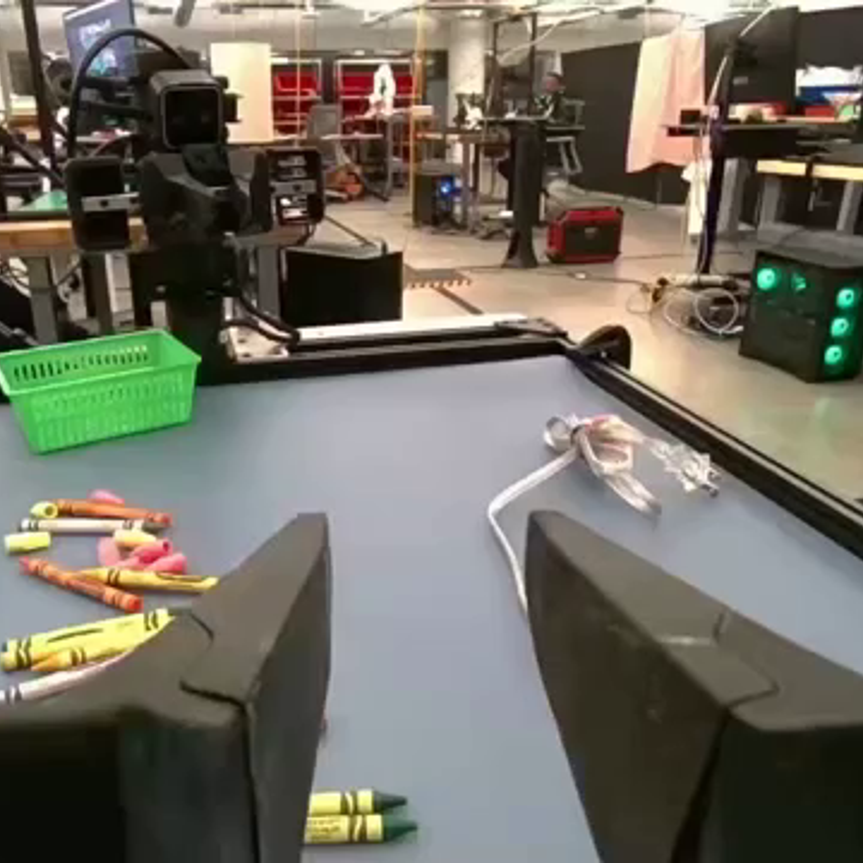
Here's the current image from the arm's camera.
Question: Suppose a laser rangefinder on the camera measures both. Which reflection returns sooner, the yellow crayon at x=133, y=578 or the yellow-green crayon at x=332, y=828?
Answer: The yellow-green crayon.

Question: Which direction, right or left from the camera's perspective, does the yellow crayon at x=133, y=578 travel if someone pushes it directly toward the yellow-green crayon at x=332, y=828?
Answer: Right.

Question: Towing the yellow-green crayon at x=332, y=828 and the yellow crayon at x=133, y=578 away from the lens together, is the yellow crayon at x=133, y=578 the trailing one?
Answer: No.

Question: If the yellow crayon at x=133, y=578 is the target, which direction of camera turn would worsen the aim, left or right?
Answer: Right.

